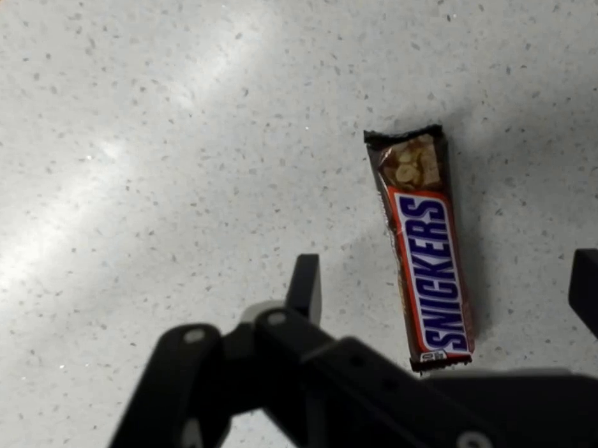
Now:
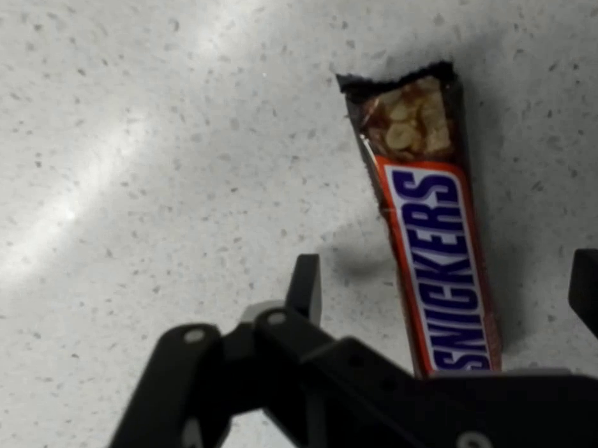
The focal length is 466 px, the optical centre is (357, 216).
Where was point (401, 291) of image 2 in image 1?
[402, 288]
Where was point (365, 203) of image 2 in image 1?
[375, 221]
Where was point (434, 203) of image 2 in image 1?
[428, 220]
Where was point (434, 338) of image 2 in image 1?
[426, 321]
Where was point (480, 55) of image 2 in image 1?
[459, 121]
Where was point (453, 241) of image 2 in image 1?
[441, 247]
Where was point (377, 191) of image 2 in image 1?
[387, 212]
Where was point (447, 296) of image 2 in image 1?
[436, 288]
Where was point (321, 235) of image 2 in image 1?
[341, 245]
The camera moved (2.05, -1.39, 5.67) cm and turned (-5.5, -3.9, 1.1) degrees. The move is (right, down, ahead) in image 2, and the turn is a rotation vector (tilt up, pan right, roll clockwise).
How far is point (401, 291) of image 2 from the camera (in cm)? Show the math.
In image 1: (402, 288)
Lens distortion: small
With the camera's turn undone = (402, 288) rotated by (5.5, 3.9, -1.1) degrees = (435, 242)
Disparity in y = 242 − 291 = -49 px
Pixels from centre = 242 − 216 = 26 px
Depth = (focal length × move down − pixels from centre × move ahead) ÷ disparity = (466 × (-1.39) − 26 × 5.67) ÷ (-49) = (-647.74 − 147.42) ÷ (-49) = -795.16 ÷ (-49) = 16.2 cm
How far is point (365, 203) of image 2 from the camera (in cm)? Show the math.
In image 1: (375, 221)
Lens distortion: small
With the camera's turn undone = (375, 221) rotated by (5.5, 3.9, -1.1) degrees = (407, 175)
Disparity in x = 407 − 365 = 42 px
Pixels from centre = 407 − 357 = 50 px
Depth = (focal length × move right − pixels from centre × move ahead) ÷ disparity = (466 × 2.05 − 50 × 5.67) ÷ 42 = (955.3 − 283.5) ÷ 42 = 671.8 ÷ 42 = 16.0 cm
